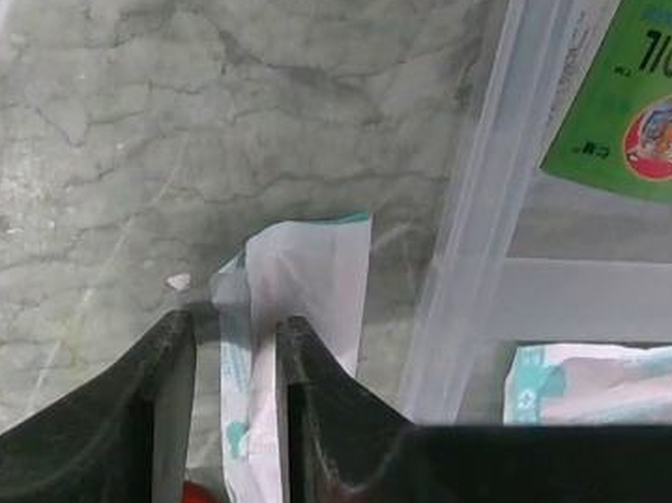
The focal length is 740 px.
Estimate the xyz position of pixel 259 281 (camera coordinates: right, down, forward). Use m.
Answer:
(-0.016, 0.006, 0.146)

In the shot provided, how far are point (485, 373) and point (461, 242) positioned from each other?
36mm

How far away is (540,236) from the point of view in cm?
15.6

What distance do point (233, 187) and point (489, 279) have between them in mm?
58

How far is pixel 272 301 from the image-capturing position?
0.149m

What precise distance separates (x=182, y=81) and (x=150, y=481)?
6.8cm

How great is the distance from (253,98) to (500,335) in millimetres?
78

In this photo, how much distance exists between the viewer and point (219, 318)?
5.94 inches

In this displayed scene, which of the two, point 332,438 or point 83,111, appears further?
point 83,111

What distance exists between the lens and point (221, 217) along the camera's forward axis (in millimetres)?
140

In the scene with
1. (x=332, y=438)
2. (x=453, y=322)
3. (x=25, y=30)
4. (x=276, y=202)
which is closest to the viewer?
(x=332, y=438)

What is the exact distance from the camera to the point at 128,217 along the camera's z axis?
0.136 meters

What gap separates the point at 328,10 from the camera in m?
0.125

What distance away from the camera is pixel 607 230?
158 millimetres

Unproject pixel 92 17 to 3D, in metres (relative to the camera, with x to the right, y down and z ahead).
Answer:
(-0.040, -0.039, 0.117)

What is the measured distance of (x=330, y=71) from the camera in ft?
0.427

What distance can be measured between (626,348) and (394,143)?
75 mm

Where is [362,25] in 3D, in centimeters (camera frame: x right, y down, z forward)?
(0.4, -3.9, 12.7)

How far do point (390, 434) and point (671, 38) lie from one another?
7.5 cm

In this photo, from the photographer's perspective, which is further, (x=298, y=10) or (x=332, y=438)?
(x=298, y=10)

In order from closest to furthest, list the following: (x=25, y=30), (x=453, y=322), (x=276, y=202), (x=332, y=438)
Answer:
(x=332, y=438), (x=25, y=30), (x=276, y=202), (x=453, y=322)

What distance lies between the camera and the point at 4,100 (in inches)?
4.76

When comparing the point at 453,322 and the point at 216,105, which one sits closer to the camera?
the point at 216,105
